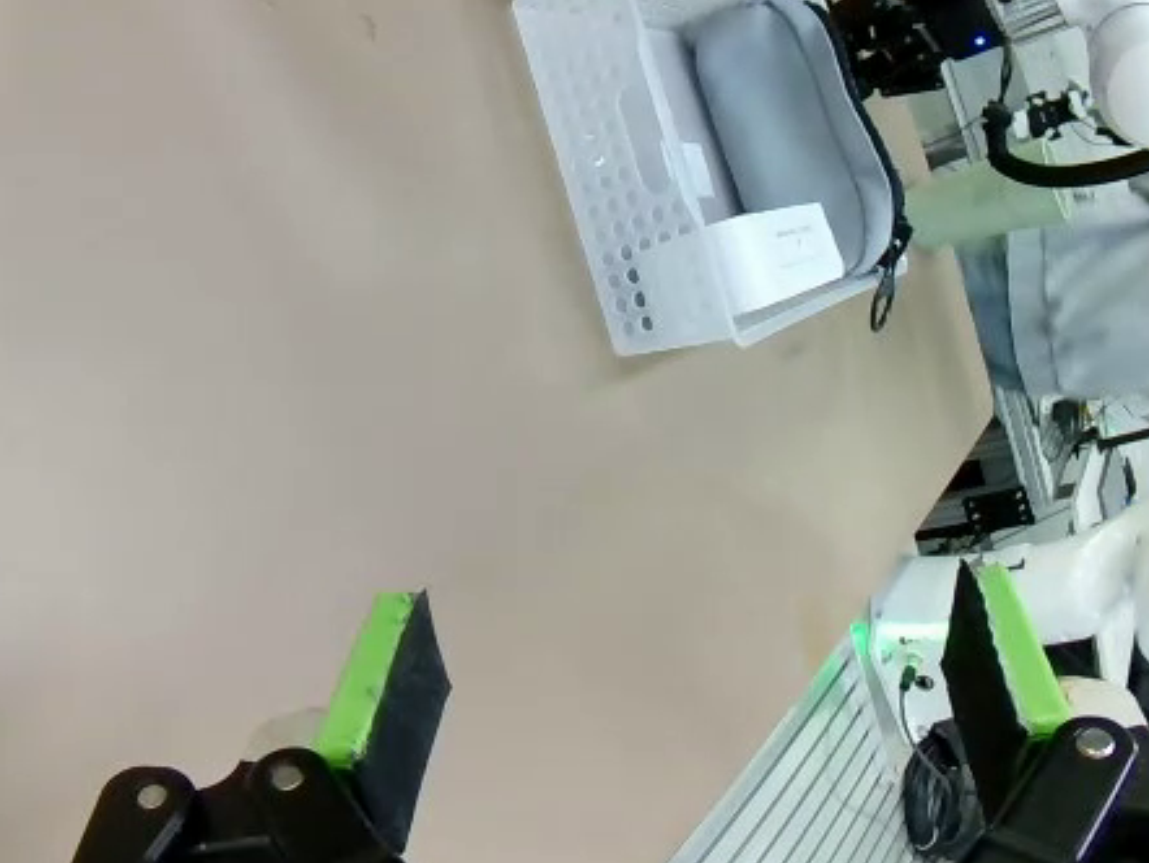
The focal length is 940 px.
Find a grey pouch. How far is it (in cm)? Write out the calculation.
Position in the image: (796, 133)
Endpoints: (738, 196), (876, 136)
Size in pixels = sqrt((876 - 738)^2 + (196 - 136)^2) = 150 px
Real size: about 9.7 cm
Distance = focal length * real size / size in pixels = 940 * 9.7 / 150 = 60.8 cm
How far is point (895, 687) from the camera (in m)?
0.926
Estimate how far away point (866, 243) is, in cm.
58.1
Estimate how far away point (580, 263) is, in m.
0.468
